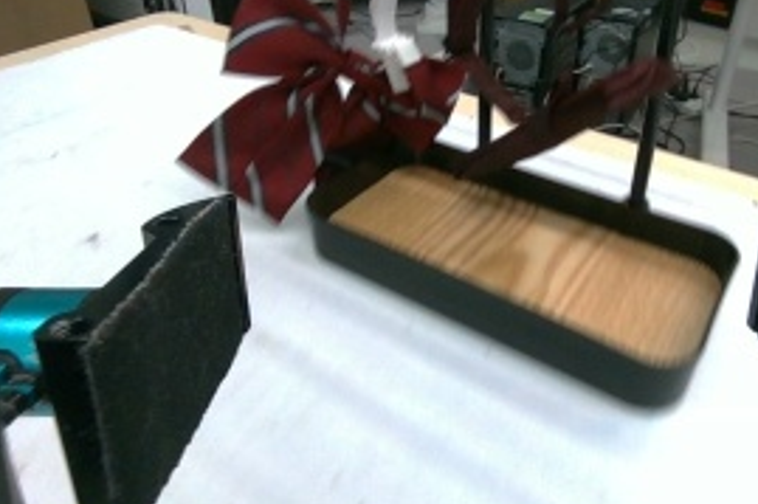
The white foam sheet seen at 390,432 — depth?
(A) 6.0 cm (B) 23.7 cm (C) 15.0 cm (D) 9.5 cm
(B)
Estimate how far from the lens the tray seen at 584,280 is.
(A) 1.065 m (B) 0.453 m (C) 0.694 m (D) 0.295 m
(D)
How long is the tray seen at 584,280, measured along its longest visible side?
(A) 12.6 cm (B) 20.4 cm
(B)
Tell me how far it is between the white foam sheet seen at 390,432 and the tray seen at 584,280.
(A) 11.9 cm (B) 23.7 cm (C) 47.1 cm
(A)
